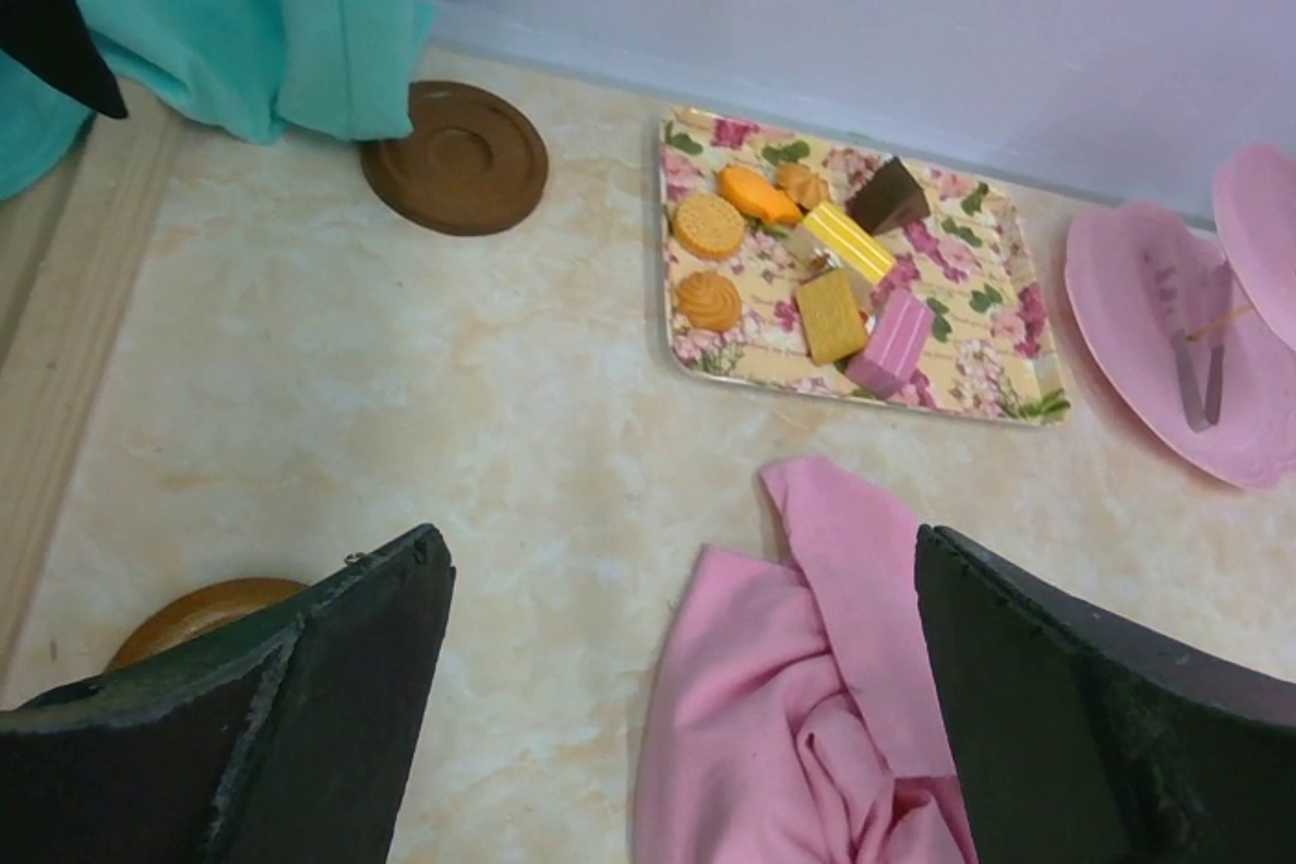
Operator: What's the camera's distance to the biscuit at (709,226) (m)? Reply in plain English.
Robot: The biscuit at (709,226) has a depth from the camera of 0.509 m.
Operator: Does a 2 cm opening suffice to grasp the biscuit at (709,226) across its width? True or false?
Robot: false
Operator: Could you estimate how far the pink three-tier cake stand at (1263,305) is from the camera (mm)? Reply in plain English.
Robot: The z-distance from the camera to the pink three-tier cake stand at (1263,305) is 511 mm.
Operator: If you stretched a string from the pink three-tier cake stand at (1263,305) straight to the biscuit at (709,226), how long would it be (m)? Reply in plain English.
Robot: The pink three-tier cake stand at (1263,305) and the biscuit at (709,226) sit about 0.363 m from each other.
